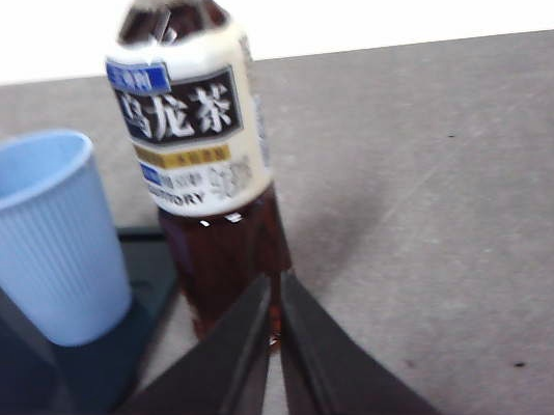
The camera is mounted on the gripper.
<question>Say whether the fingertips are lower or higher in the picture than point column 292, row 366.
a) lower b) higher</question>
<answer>b</answer>
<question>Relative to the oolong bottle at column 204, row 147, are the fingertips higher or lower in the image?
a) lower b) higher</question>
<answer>a</answer>
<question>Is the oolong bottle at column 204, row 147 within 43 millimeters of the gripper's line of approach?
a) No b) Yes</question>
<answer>b</answer>
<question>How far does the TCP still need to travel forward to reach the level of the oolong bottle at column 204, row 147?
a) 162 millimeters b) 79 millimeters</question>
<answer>b</answer>
